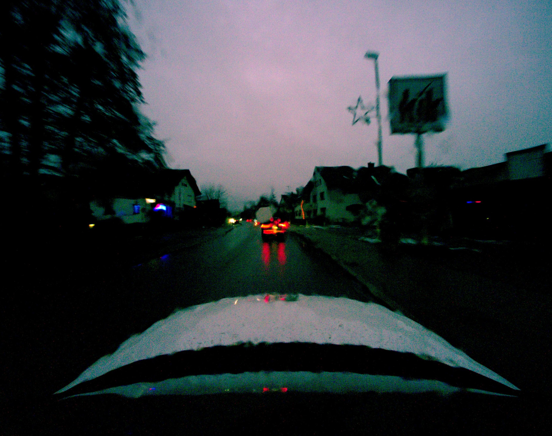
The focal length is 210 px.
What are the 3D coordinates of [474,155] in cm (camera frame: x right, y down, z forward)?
(1216, -380, 1288)

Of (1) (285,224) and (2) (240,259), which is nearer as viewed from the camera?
(2) (240,259)

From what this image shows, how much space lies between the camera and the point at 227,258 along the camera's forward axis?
8082 millimetres

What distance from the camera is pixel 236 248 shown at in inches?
422

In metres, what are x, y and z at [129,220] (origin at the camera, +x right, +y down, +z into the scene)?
(-19.29, 0.47, 26.55)

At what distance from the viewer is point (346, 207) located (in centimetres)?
3559

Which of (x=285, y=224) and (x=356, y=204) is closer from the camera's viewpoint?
(x=285, y=224)

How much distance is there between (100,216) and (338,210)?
3400cm

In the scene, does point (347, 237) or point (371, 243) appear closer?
point (371, 243)

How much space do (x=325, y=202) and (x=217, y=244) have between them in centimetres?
2690

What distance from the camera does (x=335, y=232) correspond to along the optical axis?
59.3 feet

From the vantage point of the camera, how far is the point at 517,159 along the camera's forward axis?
11.1 metres

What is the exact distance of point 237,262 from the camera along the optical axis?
7.21 meters

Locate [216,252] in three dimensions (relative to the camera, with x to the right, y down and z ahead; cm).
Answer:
(-301, 167, 976)

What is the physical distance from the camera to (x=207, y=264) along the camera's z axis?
23.2 ft

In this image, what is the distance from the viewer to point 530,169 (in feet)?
34.8

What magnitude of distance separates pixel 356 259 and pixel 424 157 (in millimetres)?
4656

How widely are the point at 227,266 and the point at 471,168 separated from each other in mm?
16167

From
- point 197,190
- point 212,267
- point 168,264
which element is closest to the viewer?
point 212,267

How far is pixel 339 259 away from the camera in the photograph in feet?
23.4

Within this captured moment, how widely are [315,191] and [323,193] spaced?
380cm

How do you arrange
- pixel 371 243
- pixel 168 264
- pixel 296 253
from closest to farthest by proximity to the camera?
pixel 168 264, pixel 296 253, pixel 371 243

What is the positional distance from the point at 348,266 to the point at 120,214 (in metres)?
30.3
